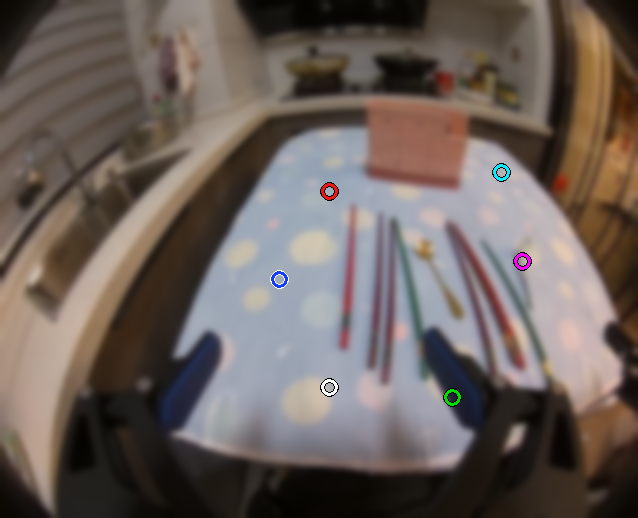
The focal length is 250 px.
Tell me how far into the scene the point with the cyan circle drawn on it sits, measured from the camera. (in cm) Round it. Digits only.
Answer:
45
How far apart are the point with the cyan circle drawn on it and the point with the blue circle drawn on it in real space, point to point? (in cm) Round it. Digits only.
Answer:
56
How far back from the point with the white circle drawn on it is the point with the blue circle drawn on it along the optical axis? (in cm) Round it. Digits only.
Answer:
10
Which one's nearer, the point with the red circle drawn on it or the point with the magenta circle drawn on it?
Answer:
point with the magenta circle drawn on it
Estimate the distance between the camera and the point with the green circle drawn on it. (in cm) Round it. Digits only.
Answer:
7
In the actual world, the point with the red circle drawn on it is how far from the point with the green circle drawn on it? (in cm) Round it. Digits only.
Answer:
39
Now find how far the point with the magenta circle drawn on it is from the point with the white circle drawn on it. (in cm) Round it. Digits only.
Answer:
31
